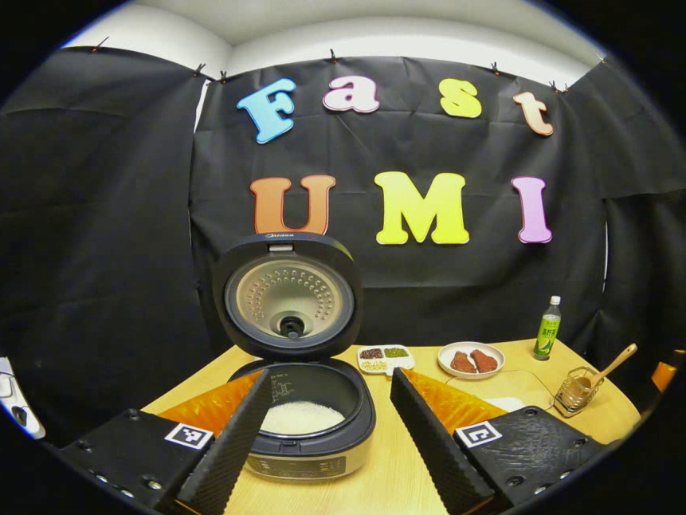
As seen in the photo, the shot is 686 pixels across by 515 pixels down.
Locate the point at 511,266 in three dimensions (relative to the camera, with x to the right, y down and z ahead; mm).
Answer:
(598, 32, 762)

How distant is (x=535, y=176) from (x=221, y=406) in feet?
3.54

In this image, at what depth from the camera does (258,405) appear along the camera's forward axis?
0.11 metres

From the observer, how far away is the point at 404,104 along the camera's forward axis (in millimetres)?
772

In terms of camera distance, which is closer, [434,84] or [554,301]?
[554,301]

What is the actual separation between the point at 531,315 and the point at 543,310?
5.7cm

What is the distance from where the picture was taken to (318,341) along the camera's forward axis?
38.5cm

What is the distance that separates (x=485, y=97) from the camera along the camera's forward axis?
0.70 m

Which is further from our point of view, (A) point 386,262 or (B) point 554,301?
(A) point 386,262

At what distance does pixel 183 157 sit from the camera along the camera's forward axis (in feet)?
2.54

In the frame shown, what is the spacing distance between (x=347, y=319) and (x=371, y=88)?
3.120ft

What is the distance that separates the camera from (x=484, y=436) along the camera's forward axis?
5.6cm

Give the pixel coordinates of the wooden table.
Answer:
(388, 485)

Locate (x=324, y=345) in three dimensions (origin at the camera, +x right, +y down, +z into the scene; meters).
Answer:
(-0.029, 0.160, 0.385)

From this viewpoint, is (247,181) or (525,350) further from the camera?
(247,181)

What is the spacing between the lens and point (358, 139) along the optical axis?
0.82m

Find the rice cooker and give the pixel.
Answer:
(307, 421)

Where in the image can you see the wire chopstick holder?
[572,391]

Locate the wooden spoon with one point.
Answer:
[607, 371]

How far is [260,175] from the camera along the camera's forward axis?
85.3cm

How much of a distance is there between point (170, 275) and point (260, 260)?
0.67 metres
